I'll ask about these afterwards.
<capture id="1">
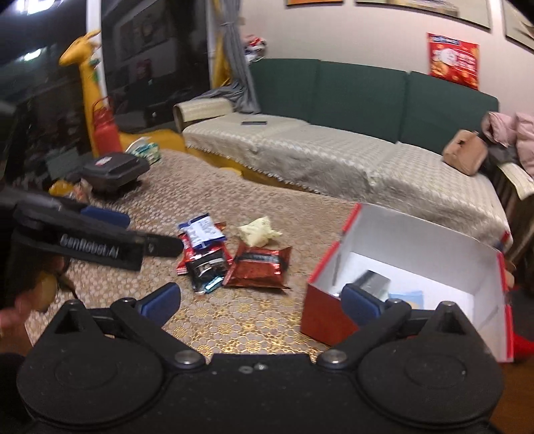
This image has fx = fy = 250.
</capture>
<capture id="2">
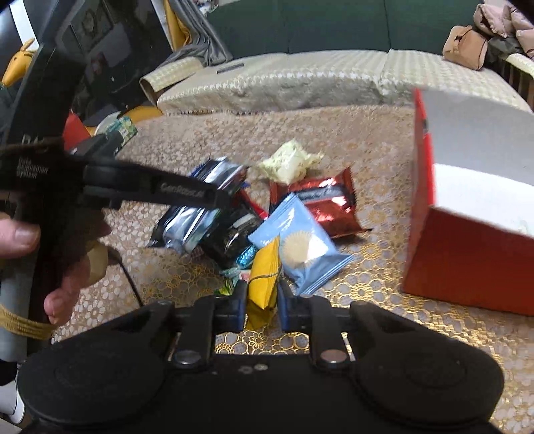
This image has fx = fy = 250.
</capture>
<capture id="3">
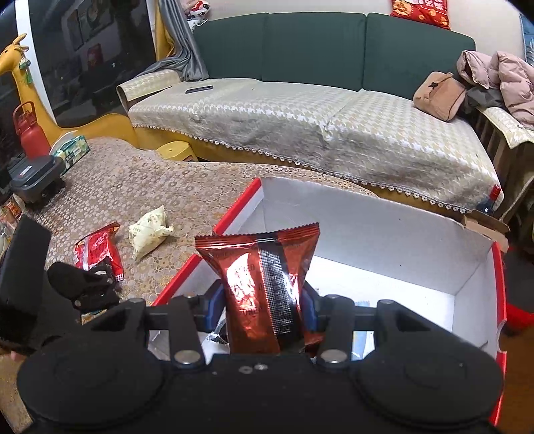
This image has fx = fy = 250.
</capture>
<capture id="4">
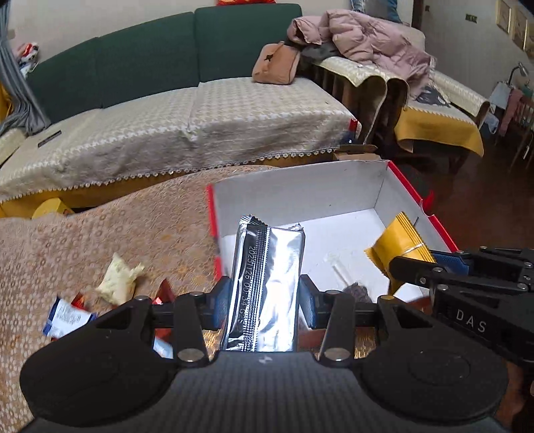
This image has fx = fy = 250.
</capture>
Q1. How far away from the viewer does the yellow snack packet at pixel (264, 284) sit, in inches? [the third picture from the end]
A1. 5.1 inches

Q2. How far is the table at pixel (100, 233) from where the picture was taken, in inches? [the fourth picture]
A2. 15.7 inches

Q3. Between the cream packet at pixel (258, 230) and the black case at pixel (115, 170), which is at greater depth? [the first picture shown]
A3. The black case

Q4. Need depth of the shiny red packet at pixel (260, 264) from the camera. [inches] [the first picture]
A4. 14.9 inches

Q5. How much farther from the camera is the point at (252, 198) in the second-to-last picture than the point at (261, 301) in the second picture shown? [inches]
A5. 5.4 inches

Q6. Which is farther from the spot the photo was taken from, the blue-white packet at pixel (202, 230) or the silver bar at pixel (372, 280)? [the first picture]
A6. The blue-white packet

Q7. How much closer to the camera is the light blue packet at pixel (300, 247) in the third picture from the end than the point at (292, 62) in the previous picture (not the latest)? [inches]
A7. 39.2 inches

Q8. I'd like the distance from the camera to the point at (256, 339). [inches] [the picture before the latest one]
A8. 4.4 inches

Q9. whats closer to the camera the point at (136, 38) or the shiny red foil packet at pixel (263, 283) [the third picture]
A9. The shiny red foil packet at pixel (263, 283)

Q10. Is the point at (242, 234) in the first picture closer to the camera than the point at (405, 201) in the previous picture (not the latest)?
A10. Yes

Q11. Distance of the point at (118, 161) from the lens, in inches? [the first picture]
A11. 24.6 inches

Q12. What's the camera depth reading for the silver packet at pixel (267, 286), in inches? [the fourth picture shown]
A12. 5.3 inches

